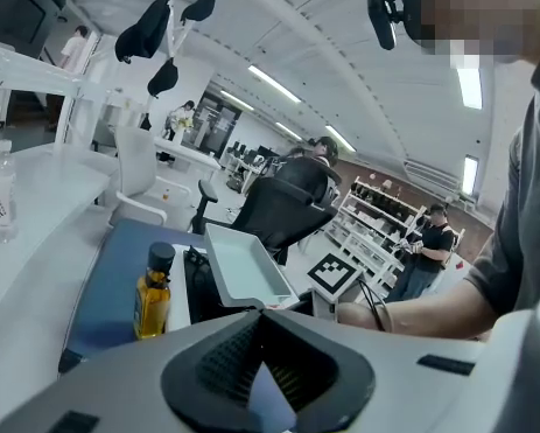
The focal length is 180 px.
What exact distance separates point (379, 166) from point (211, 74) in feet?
15.591

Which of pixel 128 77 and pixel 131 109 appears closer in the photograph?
pixel 131 109

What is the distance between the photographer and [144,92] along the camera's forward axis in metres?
2.962

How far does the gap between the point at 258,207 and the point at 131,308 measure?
518 millimetres

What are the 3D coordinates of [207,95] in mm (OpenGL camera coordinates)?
(-1638, 3277, -4001)

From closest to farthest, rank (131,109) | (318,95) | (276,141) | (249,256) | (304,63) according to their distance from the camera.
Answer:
(249,256) → (131,109) → (304,63) → (318,95) → (276,141)

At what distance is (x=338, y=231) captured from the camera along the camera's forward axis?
413.9cm

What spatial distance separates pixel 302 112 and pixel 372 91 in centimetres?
213.7

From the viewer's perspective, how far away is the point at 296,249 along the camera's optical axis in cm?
288.4

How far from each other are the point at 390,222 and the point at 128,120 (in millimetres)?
5989

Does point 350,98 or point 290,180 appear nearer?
point 290,180

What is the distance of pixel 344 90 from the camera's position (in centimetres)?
252.8

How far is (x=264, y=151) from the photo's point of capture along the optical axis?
4458 millimetres

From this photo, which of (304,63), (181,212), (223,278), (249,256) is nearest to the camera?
(223,278)

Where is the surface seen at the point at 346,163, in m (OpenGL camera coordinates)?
(2.141, 1.455, -4.607)

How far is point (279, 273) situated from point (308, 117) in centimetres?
469.7

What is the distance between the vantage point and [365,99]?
7.456 feet

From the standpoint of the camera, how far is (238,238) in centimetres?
44.3

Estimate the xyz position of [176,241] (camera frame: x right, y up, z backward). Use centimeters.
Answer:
(-30.6, -8.0, -52.7)

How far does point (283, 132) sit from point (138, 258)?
5112 millimetres

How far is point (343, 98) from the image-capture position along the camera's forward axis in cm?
276.7

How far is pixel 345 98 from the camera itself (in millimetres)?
2734
